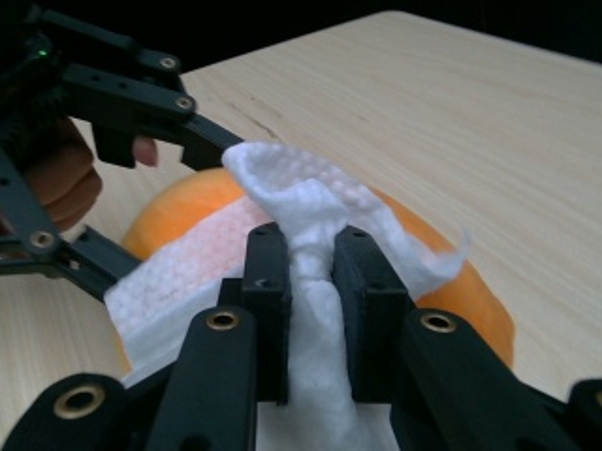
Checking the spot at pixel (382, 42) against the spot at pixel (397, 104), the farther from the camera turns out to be the spot at pixel (382, 42).
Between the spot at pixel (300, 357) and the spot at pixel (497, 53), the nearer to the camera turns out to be the spot at pixel (300, 357).
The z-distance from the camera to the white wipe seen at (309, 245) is 3.9 in.
